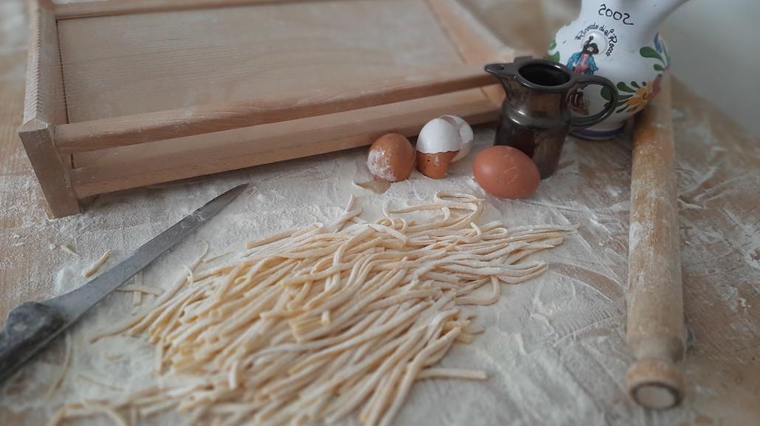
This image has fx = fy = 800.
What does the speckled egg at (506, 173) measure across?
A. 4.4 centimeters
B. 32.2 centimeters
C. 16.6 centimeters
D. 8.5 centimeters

A.

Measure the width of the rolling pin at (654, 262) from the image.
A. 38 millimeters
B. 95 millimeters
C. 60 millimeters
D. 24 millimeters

A.

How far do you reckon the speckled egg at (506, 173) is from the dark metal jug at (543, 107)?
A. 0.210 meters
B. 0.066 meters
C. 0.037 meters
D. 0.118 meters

B.

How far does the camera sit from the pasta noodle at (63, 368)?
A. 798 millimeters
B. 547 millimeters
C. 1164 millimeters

B.

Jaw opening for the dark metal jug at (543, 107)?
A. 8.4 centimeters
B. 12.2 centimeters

A.

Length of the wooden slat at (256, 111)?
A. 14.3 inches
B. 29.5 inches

A.

